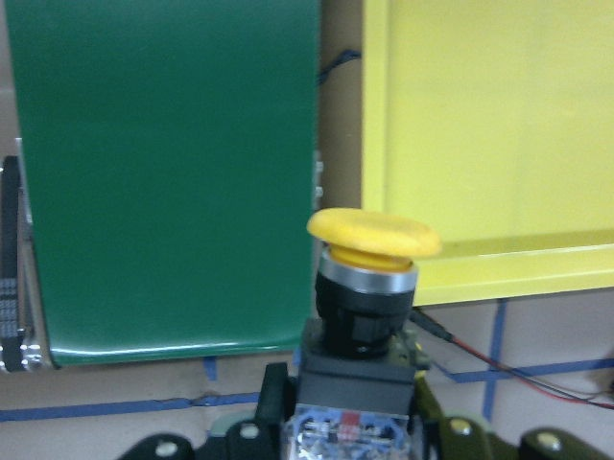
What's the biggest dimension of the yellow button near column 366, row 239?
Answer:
41 millimetres
